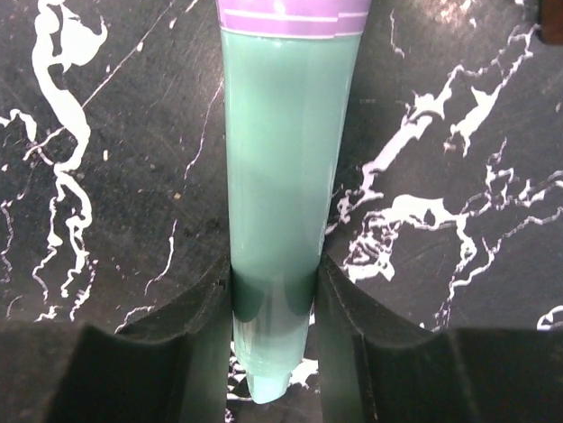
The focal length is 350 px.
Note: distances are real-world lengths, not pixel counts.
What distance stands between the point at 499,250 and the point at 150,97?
14.7cm

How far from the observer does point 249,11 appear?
3.00 inches

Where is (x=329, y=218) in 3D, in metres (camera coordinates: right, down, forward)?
(0.019, 0.003, 0.144)

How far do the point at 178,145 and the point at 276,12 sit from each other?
7.4 cm

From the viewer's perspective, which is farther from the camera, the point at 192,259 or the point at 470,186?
the point at 192,259

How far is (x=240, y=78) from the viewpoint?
0.282 feet

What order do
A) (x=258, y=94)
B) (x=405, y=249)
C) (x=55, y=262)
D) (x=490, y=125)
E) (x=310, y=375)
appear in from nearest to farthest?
(x=258, y=94) < (x=490, y=125) < (x=405, y=249) < (x=55, y=262) < (x=310, y=375)

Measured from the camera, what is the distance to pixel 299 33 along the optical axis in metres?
0.08

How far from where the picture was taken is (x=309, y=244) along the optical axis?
0.374 feet

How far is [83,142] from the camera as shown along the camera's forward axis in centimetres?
14.1

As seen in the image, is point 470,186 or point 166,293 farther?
point 166,293

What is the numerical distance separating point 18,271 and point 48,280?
0.054ft

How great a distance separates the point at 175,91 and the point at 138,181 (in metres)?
0.04

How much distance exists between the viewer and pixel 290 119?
0.286ft

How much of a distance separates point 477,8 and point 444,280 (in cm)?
10.3

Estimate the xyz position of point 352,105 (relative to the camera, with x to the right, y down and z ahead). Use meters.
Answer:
(0.024, -0.036, 0.119)

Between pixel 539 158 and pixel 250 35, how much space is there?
0.347 ft

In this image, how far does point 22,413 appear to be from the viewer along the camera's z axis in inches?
1.13

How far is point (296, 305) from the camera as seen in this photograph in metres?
0.13

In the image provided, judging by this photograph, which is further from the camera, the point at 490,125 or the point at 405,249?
the point at 405,249

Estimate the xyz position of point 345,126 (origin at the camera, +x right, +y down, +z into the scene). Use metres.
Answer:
(0.022, -0.029, 0.124)

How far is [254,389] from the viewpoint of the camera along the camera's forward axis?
167 mm

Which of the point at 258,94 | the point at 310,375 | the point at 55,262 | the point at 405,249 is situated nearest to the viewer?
the point at 258,94
